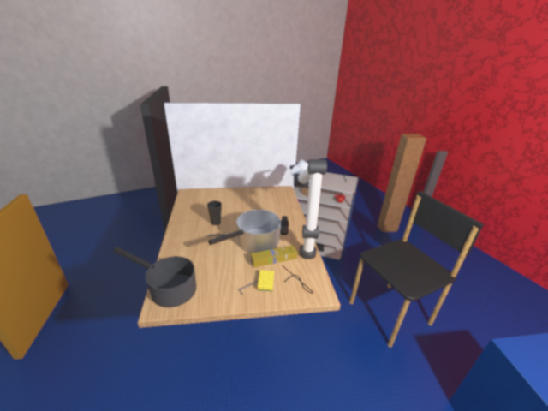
Operator: How far is the box @ (273, 256) from me, looking through this camera?
Robot: About 1.2 m.
Operator: Hey, which is nearer the camera, point (158, 265) or the pot @ (255, 226)?
Robot: Point (158, 265) is in front.
Operator: Tell me the distance between the sponge @ (265, 280) and the cup @ (215, 211).
Robot: Approximately 0.5 m.
Operator: Which is further into the scene, the cup @ (215, 211) or the sponge @ (265, 280)?
Robot: That's the cup.
Operator: Find the depth of point (308, 239).
Robot: It's roughly 1.2 m from the lens.
Operator: Need the camera-distance difference: point (459, 292) minus point (283, 328).
Robot: It's 0.3 m deeper.
